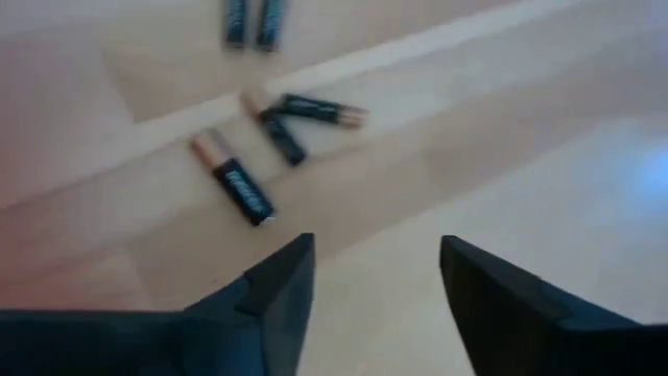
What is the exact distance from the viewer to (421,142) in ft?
0.619

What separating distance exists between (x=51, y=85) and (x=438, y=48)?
7.41 inches

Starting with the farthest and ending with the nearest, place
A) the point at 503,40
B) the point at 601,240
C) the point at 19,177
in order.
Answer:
the point at 601,240 > the point at 503,40 > the point at 19,177

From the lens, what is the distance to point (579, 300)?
64 mm

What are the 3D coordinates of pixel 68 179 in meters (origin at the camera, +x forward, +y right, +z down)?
(0.144, -0.115, -0.005)

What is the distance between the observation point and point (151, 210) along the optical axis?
0.501 ft

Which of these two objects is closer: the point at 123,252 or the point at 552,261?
the point at 123,252

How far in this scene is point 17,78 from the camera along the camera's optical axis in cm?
13.8

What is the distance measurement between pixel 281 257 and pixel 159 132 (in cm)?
10.3

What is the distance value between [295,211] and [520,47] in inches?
6.66

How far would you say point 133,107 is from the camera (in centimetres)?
15.0

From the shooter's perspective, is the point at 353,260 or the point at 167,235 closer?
the point at 167,235

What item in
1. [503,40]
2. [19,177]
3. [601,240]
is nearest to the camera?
[19,177]

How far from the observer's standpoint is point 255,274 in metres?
0.077

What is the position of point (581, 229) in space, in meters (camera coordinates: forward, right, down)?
(0.223, 0.163, 0.025)

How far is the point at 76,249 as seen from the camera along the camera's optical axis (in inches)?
5.71

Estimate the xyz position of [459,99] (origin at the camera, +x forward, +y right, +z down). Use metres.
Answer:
(0.195, 0.071, -0.053)

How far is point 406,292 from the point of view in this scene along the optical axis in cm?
18.9

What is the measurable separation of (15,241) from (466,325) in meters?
0.175

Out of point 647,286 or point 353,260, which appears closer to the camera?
point 353,260

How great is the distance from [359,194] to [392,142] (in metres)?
0.034

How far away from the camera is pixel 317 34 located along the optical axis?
6.75 inches

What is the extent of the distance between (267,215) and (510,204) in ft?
0.483
